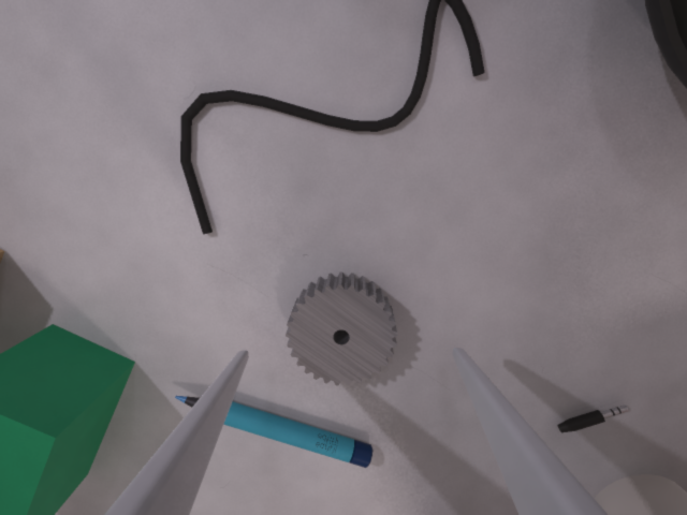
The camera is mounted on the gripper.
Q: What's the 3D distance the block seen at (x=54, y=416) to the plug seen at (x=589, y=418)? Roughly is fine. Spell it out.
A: twenty-six centimetres
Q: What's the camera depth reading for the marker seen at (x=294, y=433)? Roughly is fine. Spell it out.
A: twenty centimetres
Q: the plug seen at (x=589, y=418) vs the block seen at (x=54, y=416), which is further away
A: the plug
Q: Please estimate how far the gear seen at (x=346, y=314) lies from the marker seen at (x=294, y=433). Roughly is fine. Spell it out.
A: eight centimetres
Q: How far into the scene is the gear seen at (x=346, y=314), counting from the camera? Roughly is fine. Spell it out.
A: eighteen centimetres
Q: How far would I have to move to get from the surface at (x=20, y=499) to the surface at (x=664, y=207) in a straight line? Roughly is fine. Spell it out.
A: thirty-two centimetres
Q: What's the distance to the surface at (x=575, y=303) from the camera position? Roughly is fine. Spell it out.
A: nineteen centimetres
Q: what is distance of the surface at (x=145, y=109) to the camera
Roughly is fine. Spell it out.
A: seventeen centimetres
